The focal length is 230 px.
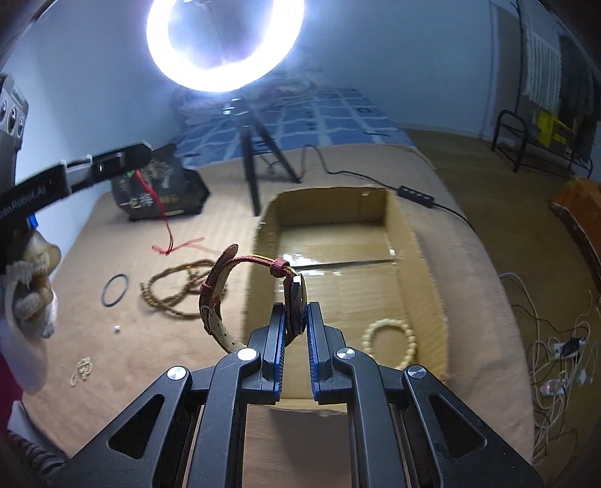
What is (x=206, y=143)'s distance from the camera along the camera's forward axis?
72.6cm

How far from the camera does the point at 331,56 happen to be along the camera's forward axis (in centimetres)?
106.6

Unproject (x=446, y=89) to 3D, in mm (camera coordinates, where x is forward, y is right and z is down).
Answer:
(1096, 1086, -1154)

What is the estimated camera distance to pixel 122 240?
0.41 m

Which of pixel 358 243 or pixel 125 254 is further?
pixel 125 254

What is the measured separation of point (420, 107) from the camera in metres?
1.26

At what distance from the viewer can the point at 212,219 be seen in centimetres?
40.3

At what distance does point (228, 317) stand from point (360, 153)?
453 millimetres

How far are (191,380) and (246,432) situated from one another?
17.8 centimetres

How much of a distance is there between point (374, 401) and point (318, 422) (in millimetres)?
175

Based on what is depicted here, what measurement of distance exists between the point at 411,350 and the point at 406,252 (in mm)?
112

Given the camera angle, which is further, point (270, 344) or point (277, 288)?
point (277, 288)

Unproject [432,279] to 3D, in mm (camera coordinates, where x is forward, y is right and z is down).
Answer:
(192, 131, 29)

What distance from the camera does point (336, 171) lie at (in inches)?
17.96

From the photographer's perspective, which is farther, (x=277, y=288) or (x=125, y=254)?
(x=125, y=254)

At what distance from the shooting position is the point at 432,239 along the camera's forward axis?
0.30m

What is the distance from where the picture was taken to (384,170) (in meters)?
0.44

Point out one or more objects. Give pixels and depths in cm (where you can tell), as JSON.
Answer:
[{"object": "cardboard box", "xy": [426, 270], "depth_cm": 20.1}, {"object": "brown bead necklace", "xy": [176, 288]}, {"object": "dark ring", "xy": [115, 288]}, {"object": "watch", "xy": [296, 308], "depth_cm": 10.8}, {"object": "red strap", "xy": [215, 295], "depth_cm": 13.5}, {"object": "cream bead bracelet", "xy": [391, 339]}]
